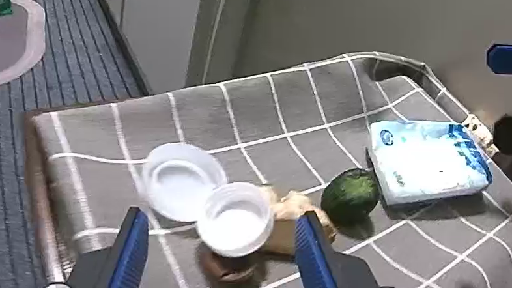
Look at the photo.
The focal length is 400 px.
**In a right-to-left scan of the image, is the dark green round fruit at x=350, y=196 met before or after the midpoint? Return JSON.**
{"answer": "before"}

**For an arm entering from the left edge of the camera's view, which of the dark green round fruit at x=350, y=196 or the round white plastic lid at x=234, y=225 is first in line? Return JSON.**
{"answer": "the round white plastic lid"}

